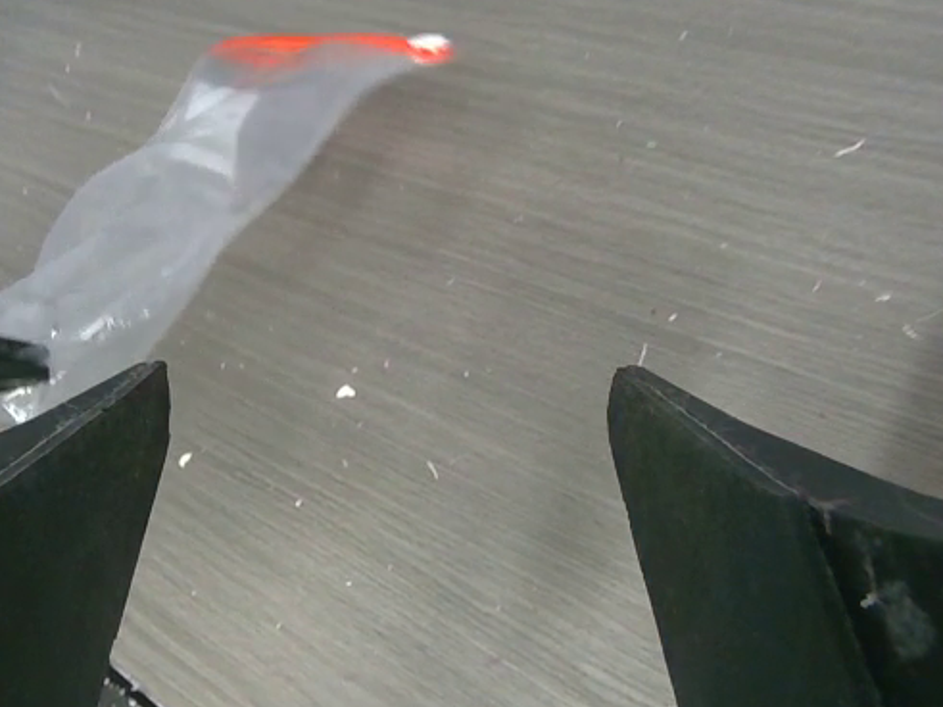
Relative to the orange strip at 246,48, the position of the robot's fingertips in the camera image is lower.
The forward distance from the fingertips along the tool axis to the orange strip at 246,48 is 13.7 inches.
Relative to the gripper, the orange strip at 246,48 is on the left.
